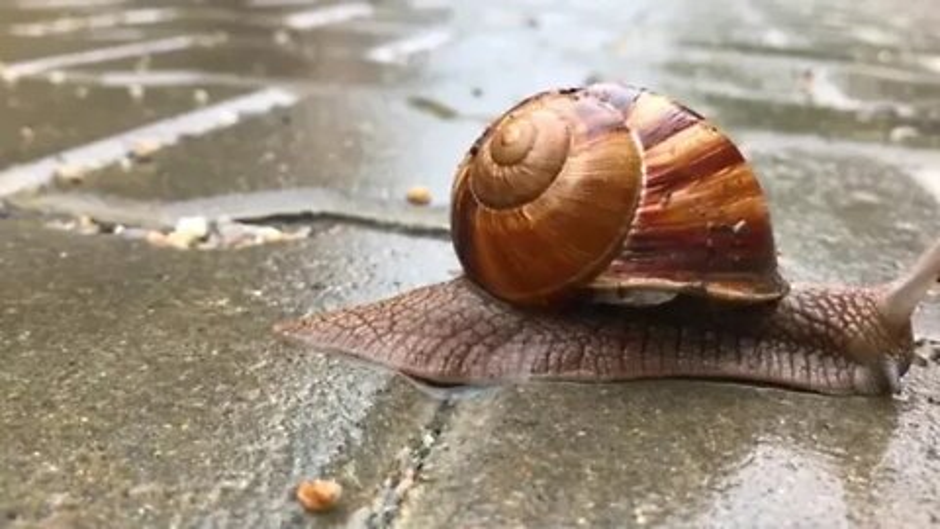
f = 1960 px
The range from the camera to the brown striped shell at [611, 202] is 22.8 centimeters.
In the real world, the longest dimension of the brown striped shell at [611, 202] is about 3.7 centimeters.
